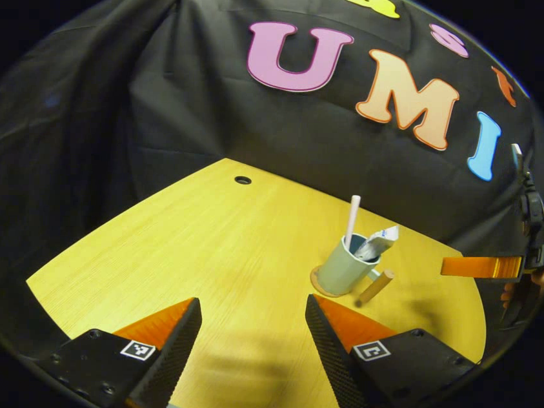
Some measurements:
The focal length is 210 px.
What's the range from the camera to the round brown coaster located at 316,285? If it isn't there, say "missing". about 365 millimetres
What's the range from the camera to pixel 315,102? about 556 millimetres
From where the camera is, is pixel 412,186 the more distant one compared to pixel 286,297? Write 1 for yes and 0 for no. 1
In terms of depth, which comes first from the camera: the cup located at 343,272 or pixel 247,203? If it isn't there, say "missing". the cup located at 343,272
